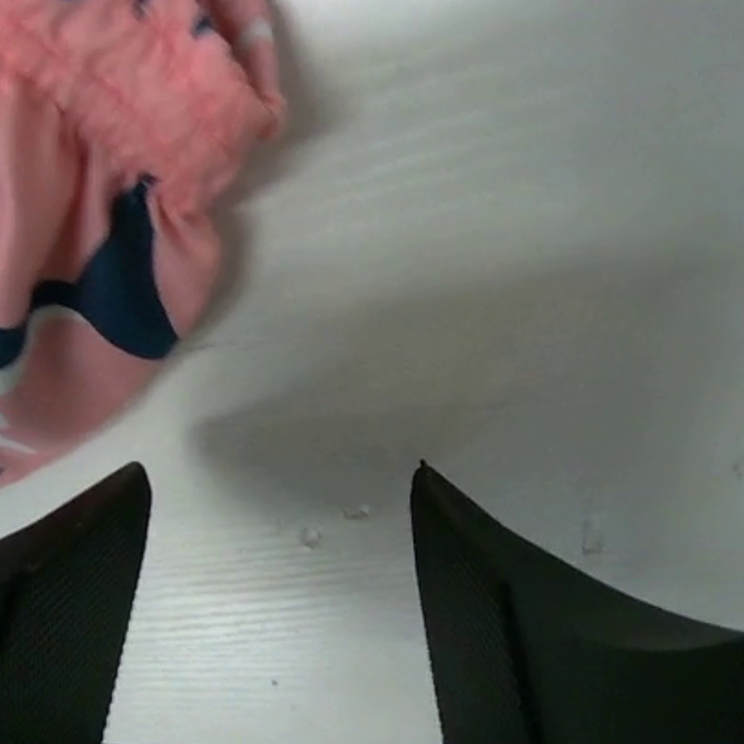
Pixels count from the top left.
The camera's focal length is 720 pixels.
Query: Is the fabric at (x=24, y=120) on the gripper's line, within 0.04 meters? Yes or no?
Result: no
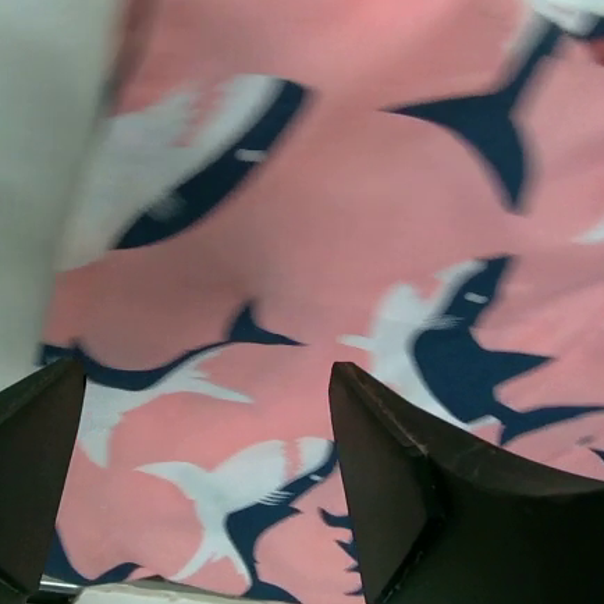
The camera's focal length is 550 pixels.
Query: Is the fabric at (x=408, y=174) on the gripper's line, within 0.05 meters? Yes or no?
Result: no
